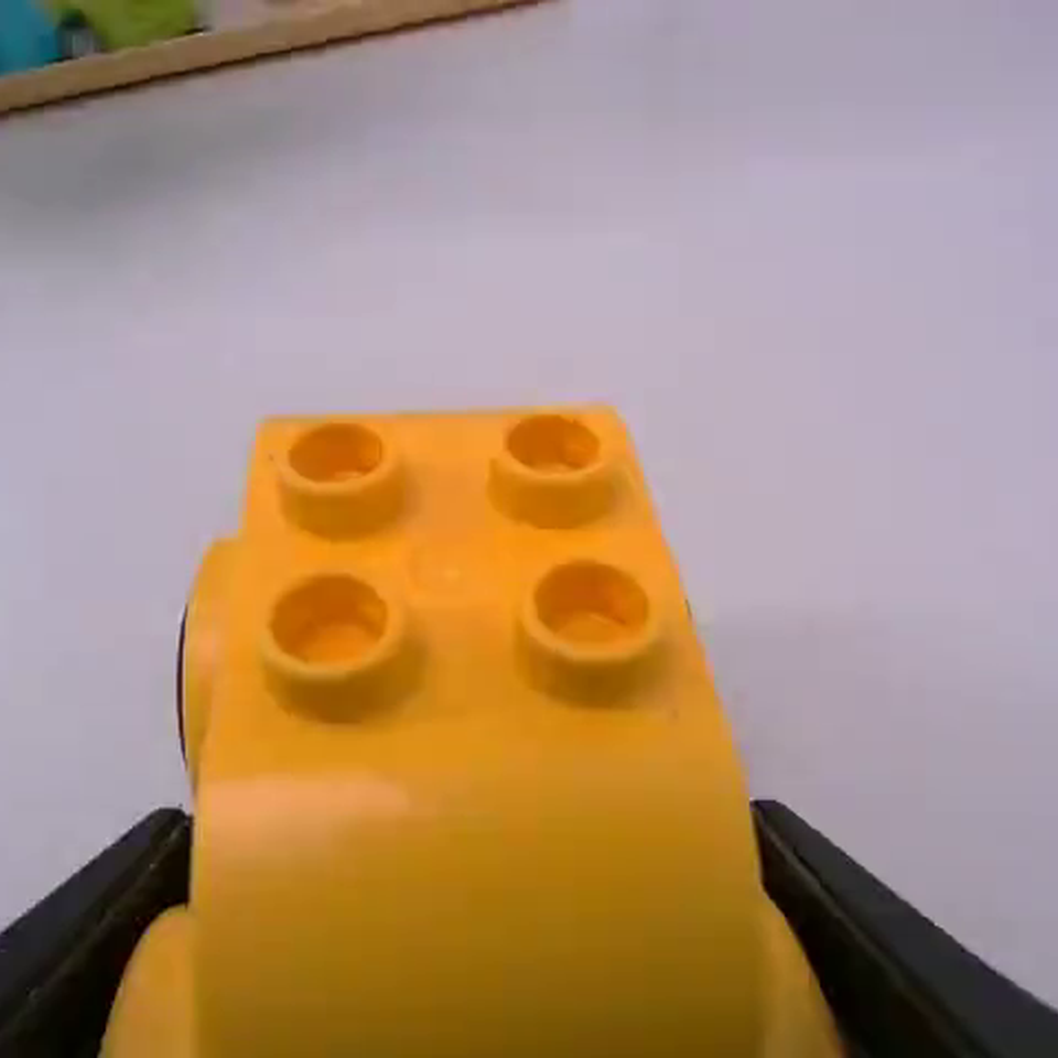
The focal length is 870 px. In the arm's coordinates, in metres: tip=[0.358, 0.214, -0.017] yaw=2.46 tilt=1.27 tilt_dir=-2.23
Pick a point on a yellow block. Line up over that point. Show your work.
Yellow block: at (474, 843)
Where the gripper would land: (476, 855)
Gap right in the picture: about 0.003 m
Gap up in the picture: about -0.017 m
Picture right, in the arm's axes = (cos(yaw), sin(yaw)) = (cos(2.46), sin(2.46)) = (-0.777, 0.630)
Picture up, in the arm's axes = (-sin(yaw), cos(yaw)) = (-0.630, -0.777)
Move = gap right * picture right + gap up * picture up = 0.003 * (-0.777, 0.630) + (-0.017) * (-0.630, -0.777) = (0.008, 0.015) m
Goal = tip + move = (0.358, 0.214) + (0.008, 0.015) = (0.366, 0.229) m
Distance to move = sqrt(0.008^2 + 0.015^2) = 0.017 m
Lined up before moving (within 0.02 m)? 0.017 < 0.02, so yes
